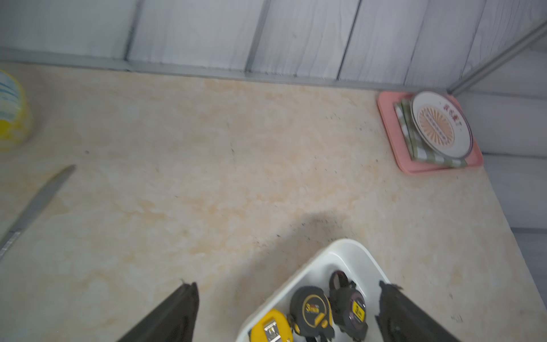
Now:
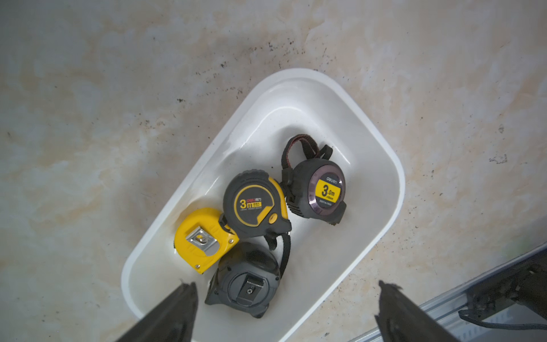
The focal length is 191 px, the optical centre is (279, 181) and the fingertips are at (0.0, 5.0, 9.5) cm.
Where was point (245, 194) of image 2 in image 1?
[310, 301]
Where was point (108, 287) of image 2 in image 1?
out of view
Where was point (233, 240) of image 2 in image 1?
[290, 338]
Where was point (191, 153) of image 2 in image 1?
[274, 266]
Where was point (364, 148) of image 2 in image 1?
[376, 288]
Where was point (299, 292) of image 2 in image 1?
out of view
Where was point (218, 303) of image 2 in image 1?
out of view
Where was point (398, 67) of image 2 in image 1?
[387, 245]
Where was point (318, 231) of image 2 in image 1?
out of view
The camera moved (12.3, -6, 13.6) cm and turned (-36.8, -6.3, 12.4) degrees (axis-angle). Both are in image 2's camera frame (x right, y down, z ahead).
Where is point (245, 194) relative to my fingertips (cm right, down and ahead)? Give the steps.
Same point in image 1: (310, 301)
Lens distortion: small
With the camera's turn undone = (310, 301) rotated by (36.8, 6.3, -12.4) degrees = (336, 157)
Parallax in x = 336 - 245 = 91 px
Pixels from centre = 336 - 279 = 57 px
Depth = (focal length · move right - pixels from centre · move ahead) / parallax = (191 · 12.3 - 57 · 13.6) / 91 = (2349.3 - 775.2) / 91 = 1574.1 / 91 = 17.3 cm
Right of the camera = (x - centre x) · depth / focal length = (245 - 279) · 17.3 / 191 = -3.1 cm
Down from the camera = (y - centre y) · depth / focal length = (194 - 181) · 17.3 / 191 = 1.2 cm
Offset = (right, down, depth) - fingertips = (-3.1, 1.2, 17.3) - (0.0, 5.0, 9.5) = (-3.1, -3.8, 7.8) cm
Between the fingers? no
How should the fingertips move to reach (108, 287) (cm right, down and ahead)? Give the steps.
Same point in image 1: out of view, so can't triangulate
Estimated depth ≈ 21.7 cm
Right of the camera ≈ -19.5 cm
Down from the camera ≈ 11.2 cm
Offset = (right, down, depth) - fingertips = (-19.5, 11.2, 21.7) - (0.0, 5.0, 9.5) = (-19.5, 6.2, 12.2) cm
Between the fingers? no
